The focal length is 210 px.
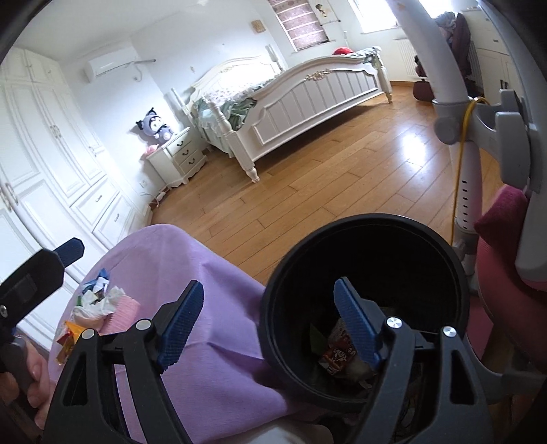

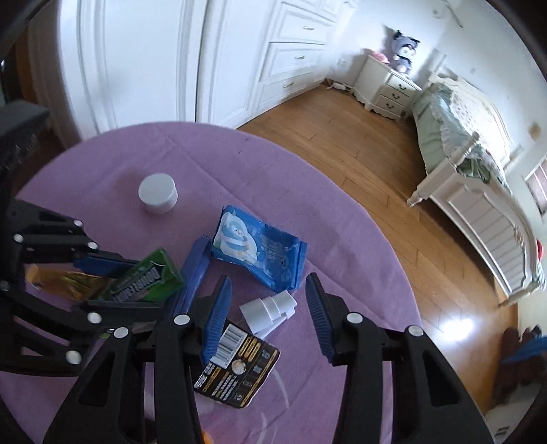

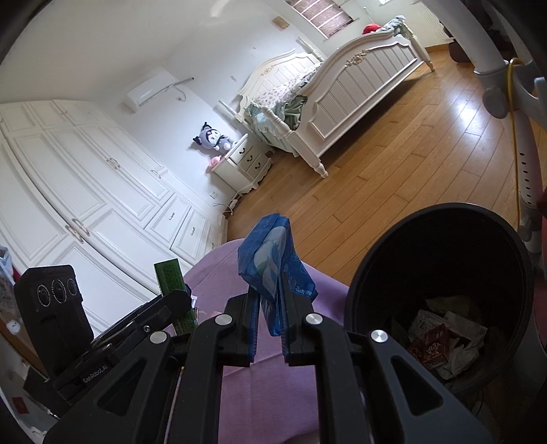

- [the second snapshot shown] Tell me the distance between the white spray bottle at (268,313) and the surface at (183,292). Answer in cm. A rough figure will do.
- 6 centimeters.
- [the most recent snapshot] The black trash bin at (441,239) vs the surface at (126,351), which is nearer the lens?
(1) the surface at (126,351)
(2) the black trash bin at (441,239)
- (1)
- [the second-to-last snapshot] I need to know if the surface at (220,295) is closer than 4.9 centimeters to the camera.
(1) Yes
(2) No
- (2)
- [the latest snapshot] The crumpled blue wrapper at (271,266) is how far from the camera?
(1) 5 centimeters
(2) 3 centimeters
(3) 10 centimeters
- (3)
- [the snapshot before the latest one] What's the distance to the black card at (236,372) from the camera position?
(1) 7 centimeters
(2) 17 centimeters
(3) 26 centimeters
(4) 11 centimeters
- (4)
